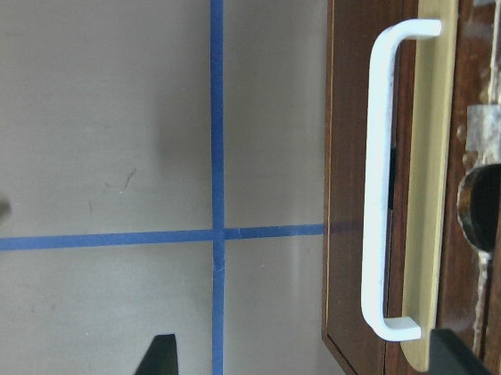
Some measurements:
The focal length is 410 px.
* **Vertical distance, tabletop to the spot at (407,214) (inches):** 5.7
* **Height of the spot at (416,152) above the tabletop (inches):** 5.9
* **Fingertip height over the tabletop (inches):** 8.0
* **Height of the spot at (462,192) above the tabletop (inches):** 7.1
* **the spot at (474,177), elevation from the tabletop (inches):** 7.3
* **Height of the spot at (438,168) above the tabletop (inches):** 6.6
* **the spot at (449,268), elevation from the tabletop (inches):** 7.0
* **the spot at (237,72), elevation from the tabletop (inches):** 0.0
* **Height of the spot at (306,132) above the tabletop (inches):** 0.0
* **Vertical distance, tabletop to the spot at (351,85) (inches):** 2.0
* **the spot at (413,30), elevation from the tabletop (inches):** 6.3
